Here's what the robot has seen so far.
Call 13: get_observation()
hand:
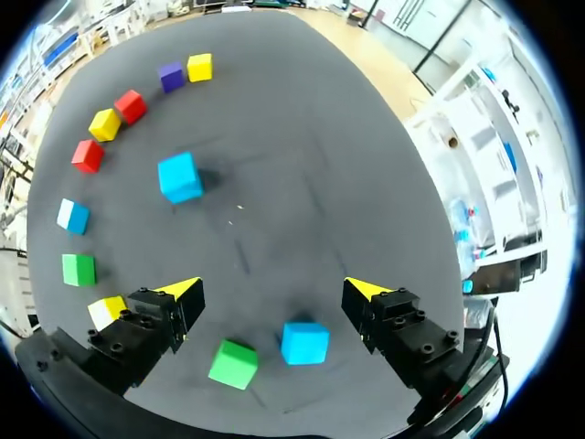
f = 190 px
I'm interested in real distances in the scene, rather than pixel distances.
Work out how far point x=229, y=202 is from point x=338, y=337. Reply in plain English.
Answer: From point x=229, y=202 to point x=338, y=337 it is 16.7 centimetres.
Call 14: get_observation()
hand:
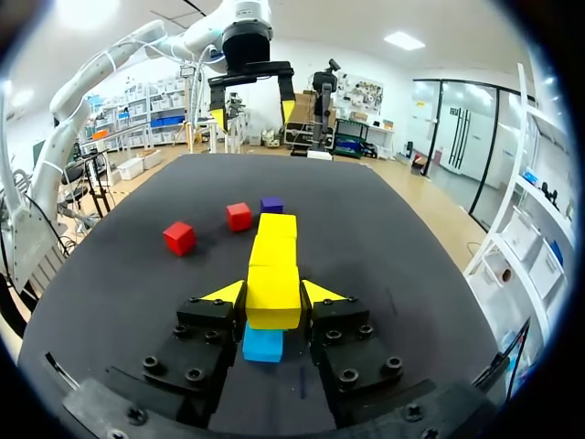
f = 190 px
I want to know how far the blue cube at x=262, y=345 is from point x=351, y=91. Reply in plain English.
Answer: Taking depth into account, the blue cube at x=262, y=345 and point x=351, y=91 are 450.3 centimetres apart.
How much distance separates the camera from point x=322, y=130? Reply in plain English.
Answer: The distance from the camera to point x=322, y=130 is 226.4 centimetres.
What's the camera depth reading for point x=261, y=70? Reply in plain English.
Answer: The depth of point x=261, y=70 is 23.7 centimetres.
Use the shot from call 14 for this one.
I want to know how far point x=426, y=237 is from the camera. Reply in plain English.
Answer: Point x=426, y=237 appears at a camera distance of 29.6 centimetres.
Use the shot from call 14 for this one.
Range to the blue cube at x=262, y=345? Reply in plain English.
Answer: The scene depth at the blue cube at x=262, y=345 is 12.2 centimetres.
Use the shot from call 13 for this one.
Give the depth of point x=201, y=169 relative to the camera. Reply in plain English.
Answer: Looking through the camera, point x=201, y=169 is about 17.4 centimetres away.
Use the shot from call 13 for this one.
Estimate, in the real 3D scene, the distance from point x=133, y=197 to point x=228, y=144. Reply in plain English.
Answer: The estimated distance from point x=228, y=144 to point x=133, y=197 is 11.3 centimetres.
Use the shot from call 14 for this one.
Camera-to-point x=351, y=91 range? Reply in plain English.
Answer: The estimated depth of point x=351, y=91 from the camera is 336.2 centimetres.
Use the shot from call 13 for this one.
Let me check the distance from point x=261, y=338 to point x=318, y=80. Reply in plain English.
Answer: The 3D distance between point x=261, y=338 and point x=318, y=80 comes to 33.8 centimetres.
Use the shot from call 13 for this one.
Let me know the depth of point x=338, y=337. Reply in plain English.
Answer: In camera coordinates, point x=338, y=337 has a depth of 15.3 centimetres.
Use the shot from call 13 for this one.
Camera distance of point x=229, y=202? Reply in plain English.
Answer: Point x=229, y=202 lies at roughly 17.1 centimetres from the camera.
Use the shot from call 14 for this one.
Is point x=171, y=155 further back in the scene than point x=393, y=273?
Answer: yep
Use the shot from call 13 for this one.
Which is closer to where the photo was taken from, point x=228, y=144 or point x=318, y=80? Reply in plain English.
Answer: Of point x=228, y=144 and point x=318, y=80, the lower depth value goes to point x=228, y=144.
